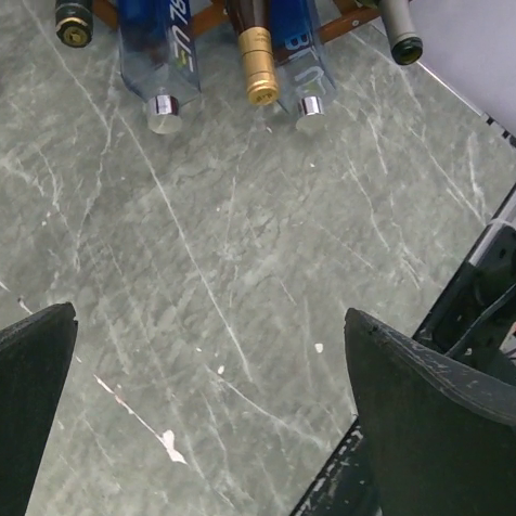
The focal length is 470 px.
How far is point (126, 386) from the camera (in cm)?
43.1
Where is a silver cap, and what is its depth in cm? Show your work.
Position in the image: (163, 118)
Opposite edges: (160, 96), (166, 133)
Size in pixels = sqrt((166 - 160)^2 + (133 - 96)^2) = 37 px
Physical size ≈ 3.5 cm
Distance from the camera = focal length * physical size / size in pixels = 470 * 3.5 / 37 = 44.5 cm
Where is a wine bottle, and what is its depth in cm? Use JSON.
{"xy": [307, 80], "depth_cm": 51.4}
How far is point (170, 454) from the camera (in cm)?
42.0
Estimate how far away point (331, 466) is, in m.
0.448
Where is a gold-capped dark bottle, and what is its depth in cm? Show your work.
Position in the image: (74, 33)
Opposite edges: (56, 23), (92, 23)
Size in pixels = 92 - 56 = 36 px
Physical size ≈ 2.7 cm
Distance from the camera = focal length * physical size / size in pixels = 470 * 2.7 / 36 = 35.2 cm
